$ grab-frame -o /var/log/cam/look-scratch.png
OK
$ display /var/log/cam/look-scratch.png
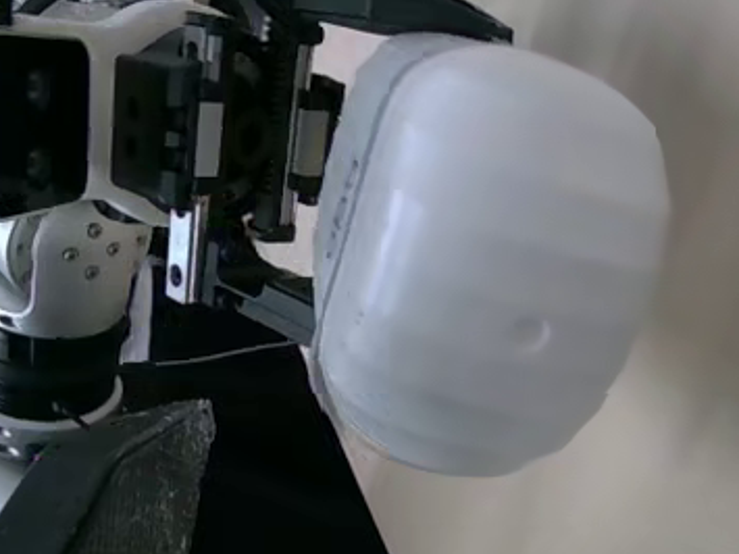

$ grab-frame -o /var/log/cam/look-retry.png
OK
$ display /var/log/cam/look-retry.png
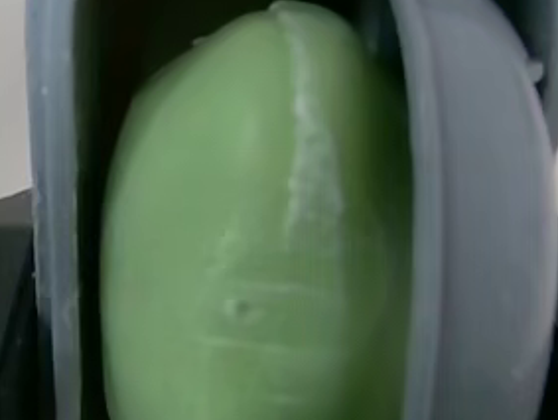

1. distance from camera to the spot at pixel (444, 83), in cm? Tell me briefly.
Somewhere near 5.5cm.
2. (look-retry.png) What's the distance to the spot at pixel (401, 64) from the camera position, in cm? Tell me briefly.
6.0cm, roughly.
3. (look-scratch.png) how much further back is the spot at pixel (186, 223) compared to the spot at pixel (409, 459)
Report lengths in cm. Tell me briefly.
Approximately 10.4cm.
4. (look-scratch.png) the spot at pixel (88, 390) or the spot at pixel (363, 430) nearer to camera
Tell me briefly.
The spot at pixel (363, 430), it seems.
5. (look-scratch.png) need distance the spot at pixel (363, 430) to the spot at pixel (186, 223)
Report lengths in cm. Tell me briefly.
Best guess: 12.0cm.
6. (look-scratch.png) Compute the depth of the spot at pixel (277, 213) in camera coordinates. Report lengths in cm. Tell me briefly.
Roughly 23.3cm.
